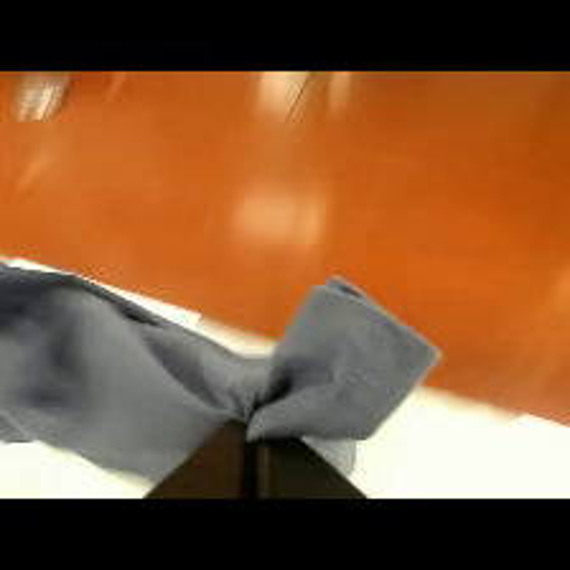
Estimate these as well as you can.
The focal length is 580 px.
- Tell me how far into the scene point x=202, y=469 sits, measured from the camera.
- 150 millimeters
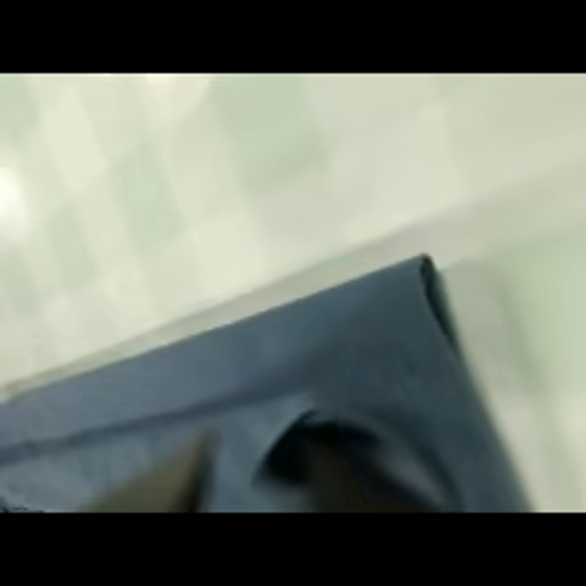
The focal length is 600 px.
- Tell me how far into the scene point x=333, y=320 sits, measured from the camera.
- 195 millimeters
